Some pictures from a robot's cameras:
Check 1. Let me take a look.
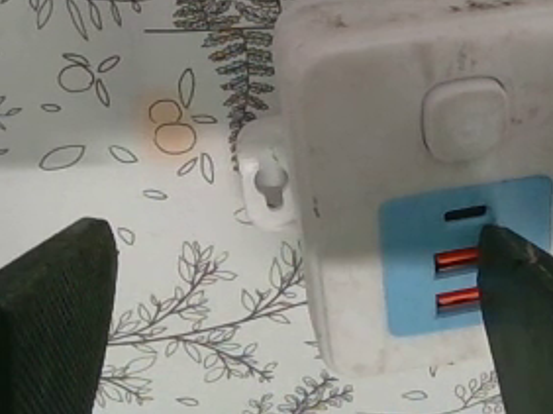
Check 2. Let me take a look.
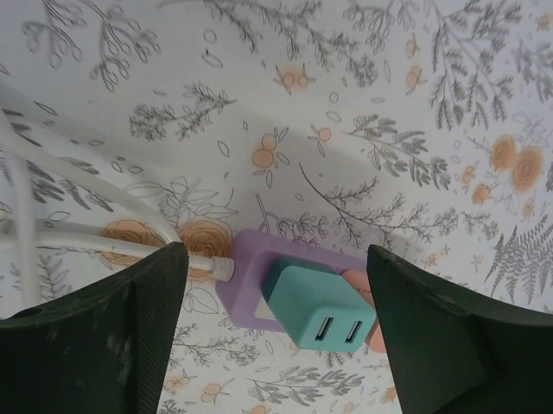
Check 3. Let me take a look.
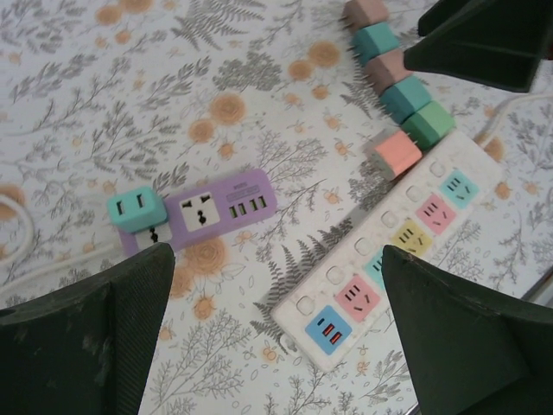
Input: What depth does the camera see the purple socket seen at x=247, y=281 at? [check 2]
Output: Looks like 182 millimetres.
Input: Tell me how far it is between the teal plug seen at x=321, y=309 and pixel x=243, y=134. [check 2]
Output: Looks like 102 millimetres.
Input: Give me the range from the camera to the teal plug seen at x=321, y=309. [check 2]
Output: The teal plug seen at x=321, y=309 sits about 147 millimetres away.
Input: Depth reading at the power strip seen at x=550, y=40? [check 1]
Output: Around 128 millimetres.
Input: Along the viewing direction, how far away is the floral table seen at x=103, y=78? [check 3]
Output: The depth is 402 millimetres.
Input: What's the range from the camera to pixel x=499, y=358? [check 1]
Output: Maybe 133 millimetres.
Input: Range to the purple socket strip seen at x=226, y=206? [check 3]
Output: About 344 millimetres from the camera.
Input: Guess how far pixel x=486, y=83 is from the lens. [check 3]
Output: Pixel x=486, y=83 sits about 215 millimetres away.
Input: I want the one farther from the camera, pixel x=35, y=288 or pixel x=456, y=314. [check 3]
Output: Pixel x=35, y=288, I'd say.
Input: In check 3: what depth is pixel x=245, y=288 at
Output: Its depth is about 355 millimetres.
